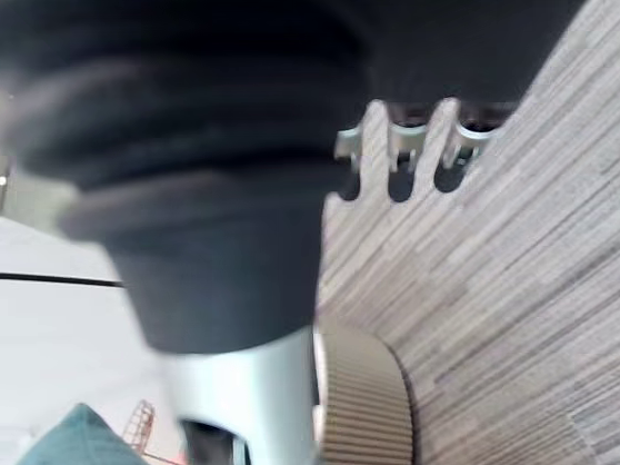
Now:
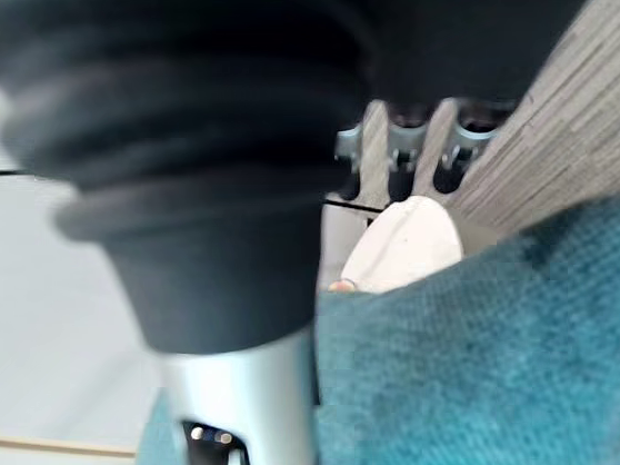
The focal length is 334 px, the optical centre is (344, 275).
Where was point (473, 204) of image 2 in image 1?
[356, 303]
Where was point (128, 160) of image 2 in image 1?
on the gripper
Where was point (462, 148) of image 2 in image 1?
on the gripper
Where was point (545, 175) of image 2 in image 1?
[408, 286]
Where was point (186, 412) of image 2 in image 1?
on the gripper
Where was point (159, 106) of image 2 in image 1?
on the gripper
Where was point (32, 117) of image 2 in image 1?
on the gripper
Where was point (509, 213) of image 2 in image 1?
[383, 315]
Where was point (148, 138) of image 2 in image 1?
on the gripper
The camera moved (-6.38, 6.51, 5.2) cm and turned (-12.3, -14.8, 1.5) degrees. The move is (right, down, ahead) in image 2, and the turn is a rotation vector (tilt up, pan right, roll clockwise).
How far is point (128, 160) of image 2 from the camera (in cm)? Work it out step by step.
Same point in image 1: it moves with the camera, so can't triangulate
Depth by eye ~ 4.8 cm
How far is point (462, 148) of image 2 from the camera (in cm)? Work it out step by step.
Same point in image 1: it moves with the camera, so can't triangulate
Depth by eye ~ 16.7 cm
